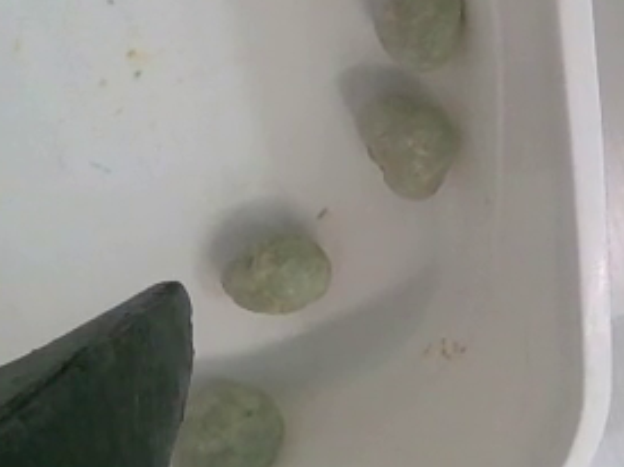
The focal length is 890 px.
Prompt: Give me the range from the camera to the spot at pixel (39,182). Round it.
Response: 11 inches.

Prompt: Give me the range from the camera to the spot at pixel (255,211). Round it.
Response: 11 inches.

Prompt: Give me the range from the camera to the spot at pixel (384,130). Round it.
Response: 10 inches.

Prompt: Give me the range from the camera to the spot at pixel (386,372). Round it.
Response: 12 inches.

Prompt: Give me the range from the camera to the spot at pixel (604,107). Round it.
Response: 11 inches.

Prompt: Give me the range from the camera to the spot at pixel (10,82). Round it.
Response: 10 inches.

Prompt: Find the distance between the spot at pixel (39,182) and the spot at pixel (386,372). Round it.
Response: 5 inches.

Prompt: i need the depth for the spot at pixel (543,30)
Round it.
Response: 8 inches.

